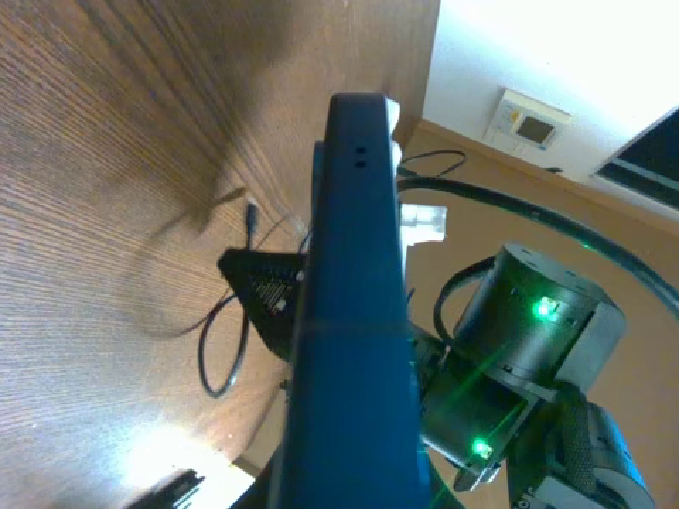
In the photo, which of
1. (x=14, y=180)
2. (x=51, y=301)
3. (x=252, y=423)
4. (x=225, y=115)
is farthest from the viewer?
(x=252, y=423)

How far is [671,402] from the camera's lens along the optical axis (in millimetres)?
833

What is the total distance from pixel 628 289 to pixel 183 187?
3.062ft

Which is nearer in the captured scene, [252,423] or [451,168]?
[252,423]

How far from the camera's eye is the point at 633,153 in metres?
0.817

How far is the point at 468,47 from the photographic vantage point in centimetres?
72.1

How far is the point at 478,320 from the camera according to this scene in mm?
245

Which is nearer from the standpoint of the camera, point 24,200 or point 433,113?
point 24,200

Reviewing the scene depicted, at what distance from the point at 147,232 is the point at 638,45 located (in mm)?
623

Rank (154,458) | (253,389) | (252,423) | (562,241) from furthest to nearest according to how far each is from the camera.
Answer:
(562,241), (252,423), (253,389), (154,458)

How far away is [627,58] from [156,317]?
0.649 meters

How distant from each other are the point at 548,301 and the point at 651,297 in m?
0.855

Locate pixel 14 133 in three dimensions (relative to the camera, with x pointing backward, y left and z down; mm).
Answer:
(-165, 113, -42)

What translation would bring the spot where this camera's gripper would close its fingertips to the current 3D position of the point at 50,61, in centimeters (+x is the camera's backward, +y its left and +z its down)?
(-6.9, 10.4, -10.1)

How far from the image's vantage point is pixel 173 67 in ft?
0.727

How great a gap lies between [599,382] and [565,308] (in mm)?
776

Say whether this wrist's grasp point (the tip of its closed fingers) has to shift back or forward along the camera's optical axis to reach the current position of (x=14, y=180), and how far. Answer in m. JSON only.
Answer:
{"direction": "forward", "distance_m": 0.078}

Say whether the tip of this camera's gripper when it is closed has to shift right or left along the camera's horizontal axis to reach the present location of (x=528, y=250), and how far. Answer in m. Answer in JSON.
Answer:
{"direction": "right", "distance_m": 0.100}

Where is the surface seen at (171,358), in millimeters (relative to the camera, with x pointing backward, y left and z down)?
(-375, 134, 84)

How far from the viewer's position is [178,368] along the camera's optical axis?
400 mm

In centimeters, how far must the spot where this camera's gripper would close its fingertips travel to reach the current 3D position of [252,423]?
80.2

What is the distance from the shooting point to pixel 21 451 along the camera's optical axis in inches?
9.95

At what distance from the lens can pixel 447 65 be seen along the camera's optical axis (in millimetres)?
795

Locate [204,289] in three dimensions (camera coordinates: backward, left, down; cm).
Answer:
(-36.9, 10.6, 2.8)

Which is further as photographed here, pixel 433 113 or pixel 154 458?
pixel 433 113

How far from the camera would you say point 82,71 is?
178mm

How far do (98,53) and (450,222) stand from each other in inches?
34.52
